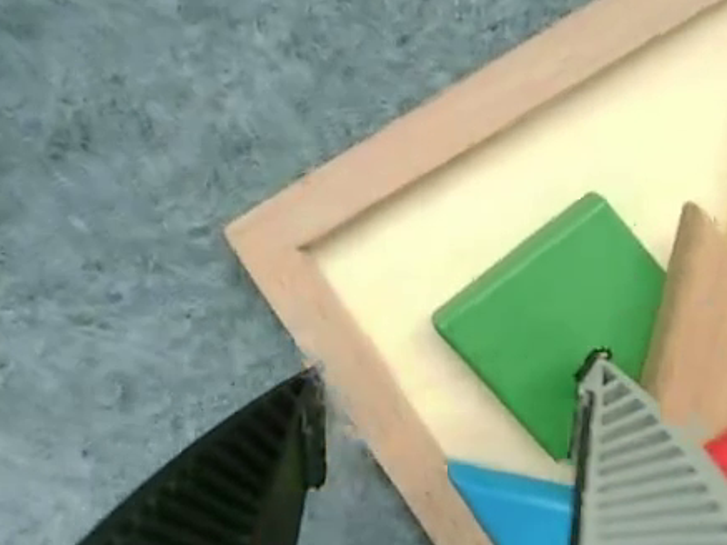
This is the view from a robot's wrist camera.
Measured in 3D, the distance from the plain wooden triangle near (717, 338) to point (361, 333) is 5.9 cm.
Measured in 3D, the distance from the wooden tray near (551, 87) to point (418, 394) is 5.9 cm.
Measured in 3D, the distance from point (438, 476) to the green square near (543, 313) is 3.6 cm.
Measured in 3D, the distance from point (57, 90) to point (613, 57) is 9.3 cm.
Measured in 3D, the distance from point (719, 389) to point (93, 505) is 11.8 cm.
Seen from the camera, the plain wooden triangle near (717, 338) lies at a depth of 11.8 cm.
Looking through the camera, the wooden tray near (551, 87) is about 12.0 cm away.
